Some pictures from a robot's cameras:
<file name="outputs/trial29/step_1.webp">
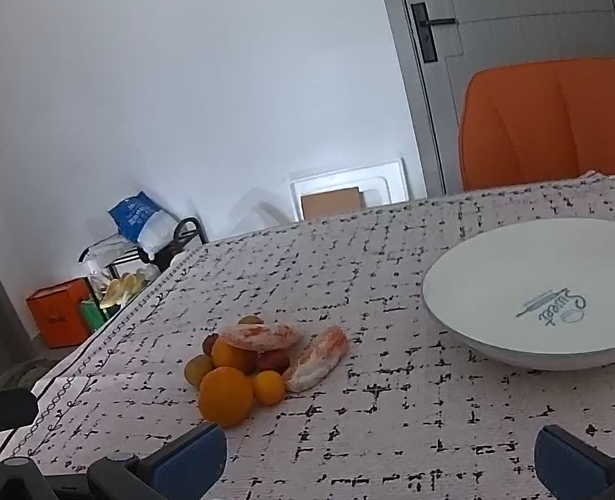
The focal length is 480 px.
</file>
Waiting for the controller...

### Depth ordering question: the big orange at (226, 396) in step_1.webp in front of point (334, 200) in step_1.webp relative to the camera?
yep

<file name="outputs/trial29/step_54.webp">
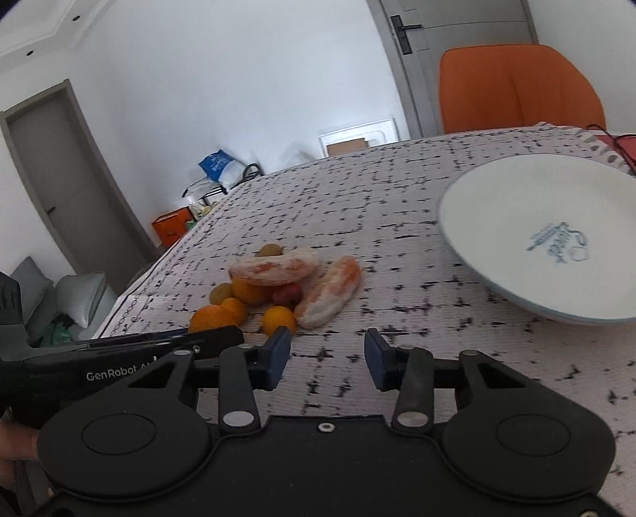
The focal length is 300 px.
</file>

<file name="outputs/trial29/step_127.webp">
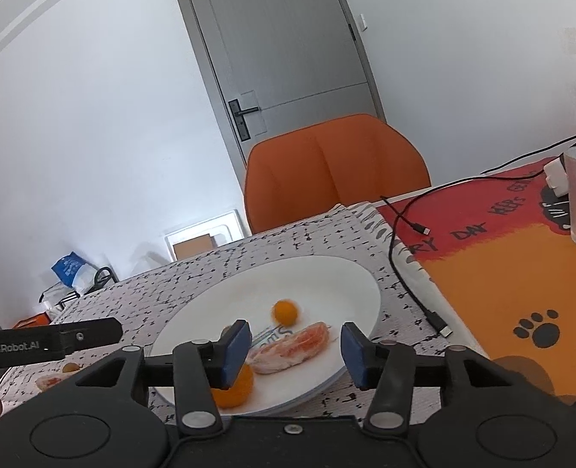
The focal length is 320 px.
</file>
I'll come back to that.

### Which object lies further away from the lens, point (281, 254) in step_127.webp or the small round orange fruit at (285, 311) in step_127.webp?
point (281, 254) in step_127.webp

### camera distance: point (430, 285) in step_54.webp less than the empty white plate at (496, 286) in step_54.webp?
nope

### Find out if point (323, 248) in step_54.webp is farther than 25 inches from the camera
nope

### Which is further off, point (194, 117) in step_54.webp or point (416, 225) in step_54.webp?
point (194, 117) in step_54.webp

